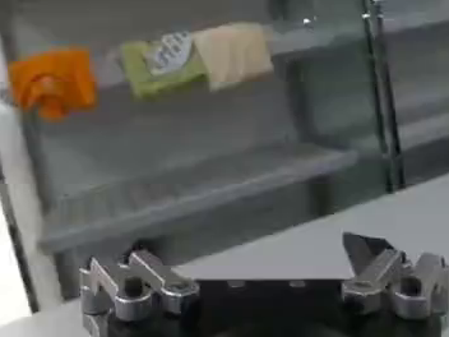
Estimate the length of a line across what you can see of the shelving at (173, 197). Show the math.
Actual size ~ 88.1 cm
Opposite edges: (43, 233), (348, 150)
Apparent size = sqrt((348 - 43)**2 + (233 - 150)**2) = 316 px
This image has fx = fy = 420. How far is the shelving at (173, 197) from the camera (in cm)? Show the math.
Depth = focal length * actual size / apparent size = 420 * 88.1 / 316 = 117.1 cm
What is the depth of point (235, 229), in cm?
150.3
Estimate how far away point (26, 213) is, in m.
1.133
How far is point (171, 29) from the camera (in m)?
1.463
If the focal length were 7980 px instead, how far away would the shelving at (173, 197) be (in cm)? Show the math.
Depth = focal length * actual size / apparent size = 7980 * 88.1 / 316 = 2224.8 cm
